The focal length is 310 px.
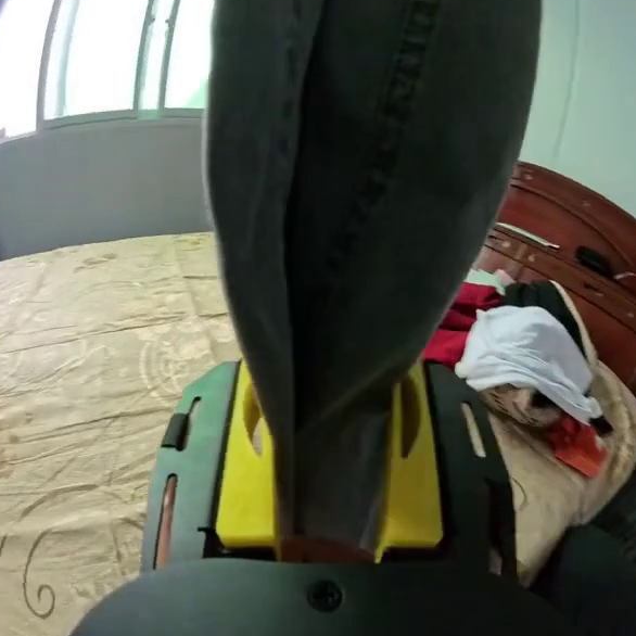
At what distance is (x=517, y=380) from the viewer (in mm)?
504

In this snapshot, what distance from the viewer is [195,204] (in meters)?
2.024

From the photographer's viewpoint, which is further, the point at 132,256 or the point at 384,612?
the point at 132,256

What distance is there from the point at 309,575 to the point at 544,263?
1.392 meters

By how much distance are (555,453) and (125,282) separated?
1.337m

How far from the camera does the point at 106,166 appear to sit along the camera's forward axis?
1600mm

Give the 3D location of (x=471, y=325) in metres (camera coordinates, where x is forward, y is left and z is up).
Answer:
(0.739, -0.400, -0.010)

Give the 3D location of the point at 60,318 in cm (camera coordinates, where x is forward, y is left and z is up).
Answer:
(69.6, 73.9, 2.2)

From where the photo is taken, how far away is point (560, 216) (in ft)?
3.498

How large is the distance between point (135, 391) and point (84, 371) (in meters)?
0.148

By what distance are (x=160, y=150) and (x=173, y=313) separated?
1599 millimetres

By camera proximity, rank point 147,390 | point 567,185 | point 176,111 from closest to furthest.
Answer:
point 147,390, point 567,185, point 176,111

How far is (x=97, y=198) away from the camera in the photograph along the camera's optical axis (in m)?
1.643

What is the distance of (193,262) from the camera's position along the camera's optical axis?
1.158 m

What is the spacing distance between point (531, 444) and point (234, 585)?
0.732m

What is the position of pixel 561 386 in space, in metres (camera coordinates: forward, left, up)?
(0.502, -0.508, -0.128)

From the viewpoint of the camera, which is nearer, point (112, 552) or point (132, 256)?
point (112, 552)

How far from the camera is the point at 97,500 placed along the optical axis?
326mm

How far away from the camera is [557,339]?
1.907ft

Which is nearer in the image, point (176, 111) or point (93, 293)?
point (93, 293)

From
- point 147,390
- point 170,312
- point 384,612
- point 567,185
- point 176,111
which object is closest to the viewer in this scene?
point 384,612

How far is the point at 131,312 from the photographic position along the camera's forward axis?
0.781 metres

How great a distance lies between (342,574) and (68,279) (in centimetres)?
128.5
